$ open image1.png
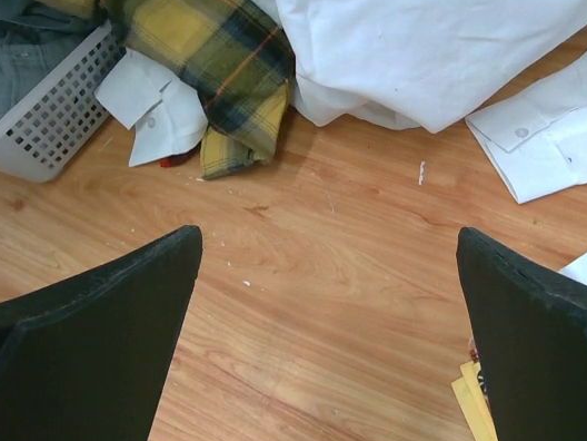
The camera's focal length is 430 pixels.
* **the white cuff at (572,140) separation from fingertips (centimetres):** 33.8
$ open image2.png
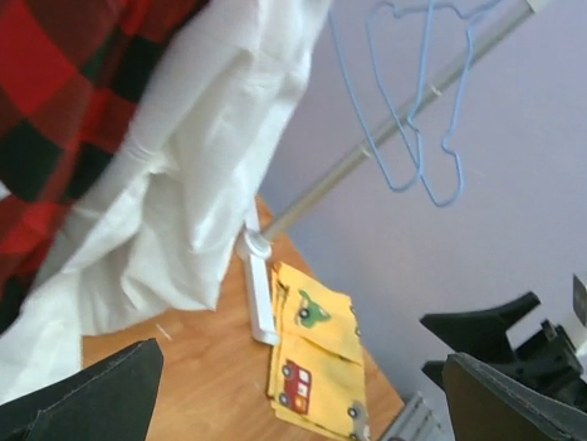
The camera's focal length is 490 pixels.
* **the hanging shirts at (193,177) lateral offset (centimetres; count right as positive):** -8.7
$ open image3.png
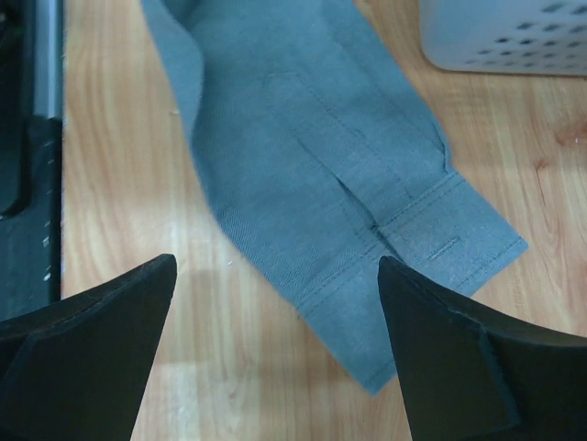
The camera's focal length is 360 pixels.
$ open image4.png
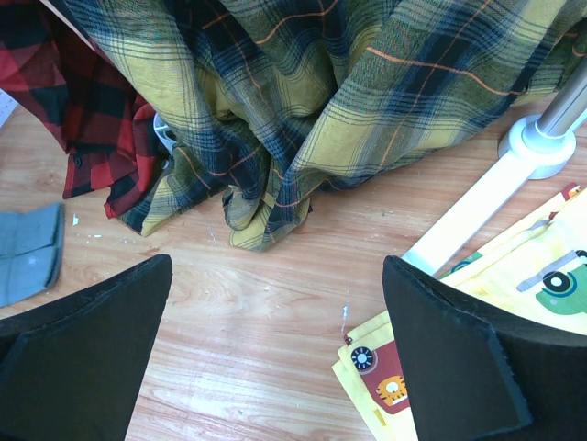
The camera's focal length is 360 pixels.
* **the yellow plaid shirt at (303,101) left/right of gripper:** right
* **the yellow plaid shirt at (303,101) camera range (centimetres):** 29.5
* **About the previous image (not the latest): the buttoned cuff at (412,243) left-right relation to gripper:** right
